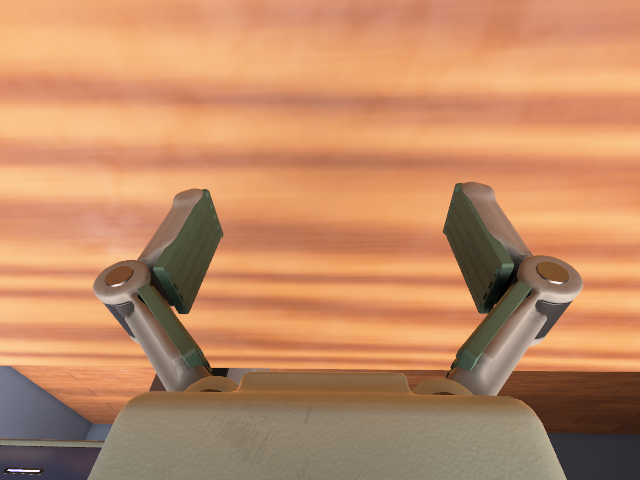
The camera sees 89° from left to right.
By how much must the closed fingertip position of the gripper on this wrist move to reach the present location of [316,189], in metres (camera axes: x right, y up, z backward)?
(-0.007, 0.020, -0.078)

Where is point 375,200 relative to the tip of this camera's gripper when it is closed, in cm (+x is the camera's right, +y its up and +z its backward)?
(3.3, 1.4, -8.2)

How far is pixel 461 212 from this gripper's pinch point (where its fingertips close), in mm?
51

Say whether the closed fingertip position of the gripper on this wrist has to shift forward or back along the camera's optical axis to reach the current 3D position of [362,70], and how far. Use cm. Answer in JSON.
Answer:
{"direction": "forward", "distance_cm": 2.9}

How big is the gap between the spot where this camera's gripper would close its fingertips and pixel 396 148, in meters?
0.081

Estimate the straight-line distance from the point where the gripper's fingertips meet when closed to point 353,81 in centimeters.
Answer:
7.8

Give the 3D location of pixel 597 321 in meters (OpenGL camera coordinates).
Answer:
(0.258, -0.076, -0.301)

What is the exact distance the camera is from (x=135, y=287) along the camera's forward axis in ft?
0.303

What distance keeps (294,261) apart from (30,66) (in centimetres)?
19.2

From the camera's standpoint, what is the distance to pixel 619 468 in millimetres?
2449

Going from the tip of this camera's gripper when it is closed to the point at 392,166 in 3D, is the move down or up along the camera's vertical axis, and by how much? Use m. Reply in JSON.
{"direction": "up", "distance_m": 0.033}

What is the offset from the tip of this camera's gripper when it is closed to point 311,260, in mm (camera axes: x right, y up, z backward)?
(-11, -29, -123)

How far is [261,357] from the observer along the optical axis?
1.208ft

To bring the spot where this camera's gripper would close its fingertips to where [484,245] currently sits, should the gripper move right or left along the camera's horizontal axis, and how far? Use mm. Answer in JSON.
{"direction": "right", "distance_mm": 47}

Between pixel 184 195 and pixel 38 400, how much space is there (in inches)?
126.42

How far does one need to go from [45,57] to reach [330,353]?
32.8 centimetres

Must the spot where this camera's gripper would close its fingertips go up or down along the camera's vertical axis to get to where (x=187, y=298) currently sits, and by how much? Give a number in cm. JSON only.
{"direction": "down", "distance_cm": 3.3}

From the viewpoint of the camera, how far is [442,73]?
0.539ft

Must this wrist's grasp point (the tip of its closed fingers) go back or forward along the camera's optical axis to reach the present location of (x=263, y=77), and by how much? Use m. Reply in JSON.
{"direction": "forward", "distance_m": 0.033}

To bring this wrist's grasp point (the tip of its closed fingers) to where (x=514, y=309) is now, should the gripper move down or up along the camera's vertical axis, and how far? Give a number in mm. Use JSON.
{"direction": "down", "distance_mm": 30}
